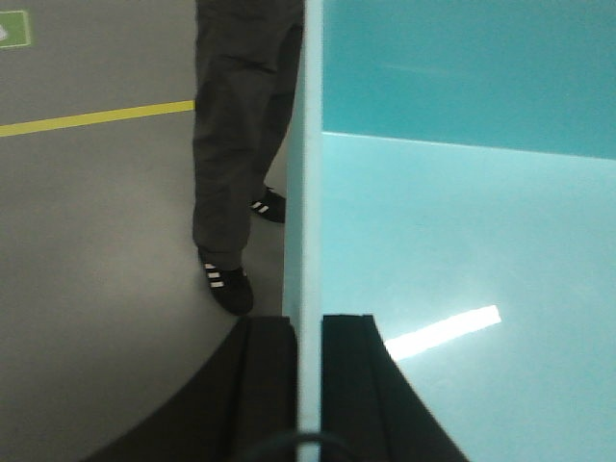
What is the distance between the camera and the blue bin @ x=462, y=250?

approximately 0.226 m

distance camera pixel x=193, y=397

approximately 0.088 m

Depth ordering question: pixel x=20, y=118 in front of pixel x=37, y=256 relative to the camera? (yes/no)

no

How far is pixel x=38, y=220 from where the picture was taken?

approximately 1.416 m

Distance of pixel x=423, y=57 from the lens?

approximately 0.261 m

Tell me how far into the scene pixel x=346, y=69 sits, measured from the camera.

approximately 0.259 m

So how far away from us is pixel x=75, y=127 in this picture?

approximately 1.677 m

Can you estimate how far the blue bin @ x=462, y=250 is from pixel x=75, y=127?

approximately 1.712 m

